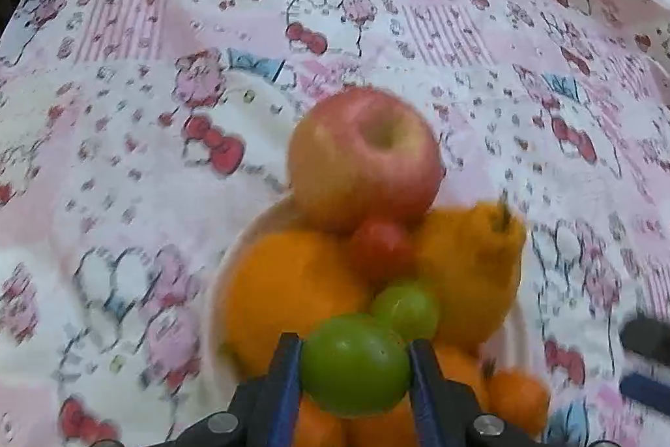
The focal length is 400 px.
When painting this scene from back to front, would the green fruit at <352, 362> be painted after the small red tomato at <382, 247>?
yes

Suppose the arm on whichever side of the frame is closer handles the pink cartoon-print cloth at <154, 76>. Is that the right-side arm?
no

